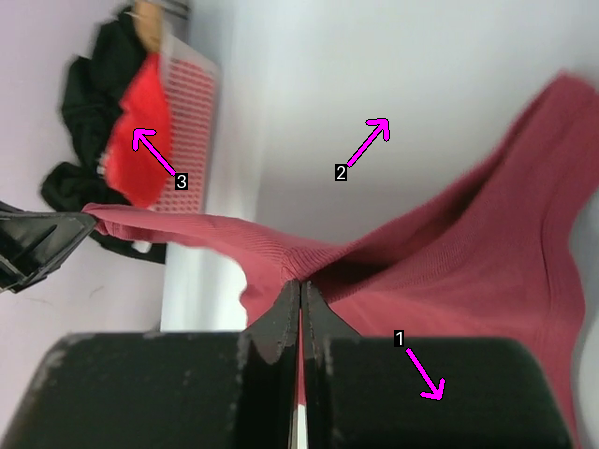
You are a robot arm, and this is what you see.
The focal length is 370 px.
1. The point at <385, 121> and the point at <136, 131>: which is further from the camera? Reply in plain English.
Of the pair the point at <385, 121> and the point at <136, 131>, the one farther out is the point at <136, 131>.
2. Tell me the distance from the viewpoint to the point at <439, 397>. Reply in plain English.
The z-distance from the camera to the point at <439, 397> is 32 millimetres.
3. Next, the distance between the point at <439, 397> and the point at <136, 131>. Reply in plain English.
The distance of the point at <439, 397> from the point at <136, 131> is about 550 millimetres.
